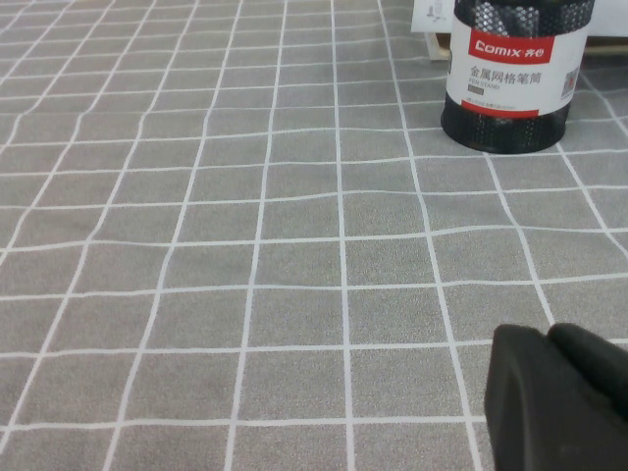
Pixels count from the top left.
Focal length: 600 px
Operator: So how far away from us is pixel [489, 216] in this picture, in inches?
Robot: 12.7 in
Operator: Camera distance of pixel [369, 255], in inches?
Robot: 12.2 in
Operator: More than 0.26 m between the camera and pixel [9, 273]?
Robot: Yes
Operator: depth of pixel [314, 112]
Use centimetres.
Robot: 43.9 cm
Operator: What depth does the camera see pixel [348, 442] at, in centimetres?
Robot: 23.1 cm
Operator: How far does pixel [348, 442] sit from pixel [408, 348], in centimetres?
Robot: 5.0 cm
